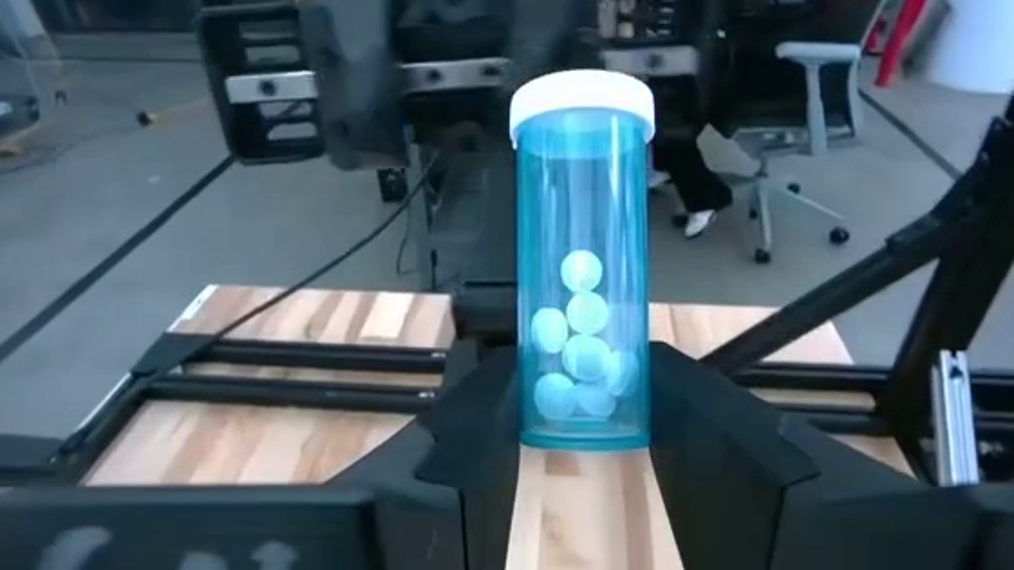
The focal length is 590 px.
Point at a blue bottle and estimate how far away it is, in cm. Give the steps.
Position in the image: (581, 109)
Endpoints: (582, 71), (582, 449)
Size in the image = 449 - 71 = 378 px
Real size ~ 6.4 cm
Depth = focal length * real size / size in the image = 590 * 6.4 / 378 = 10.0 cm
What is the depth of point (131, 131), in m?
3.532
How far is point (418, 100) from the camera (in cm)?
22.2
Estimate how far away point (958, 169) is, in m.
2.882
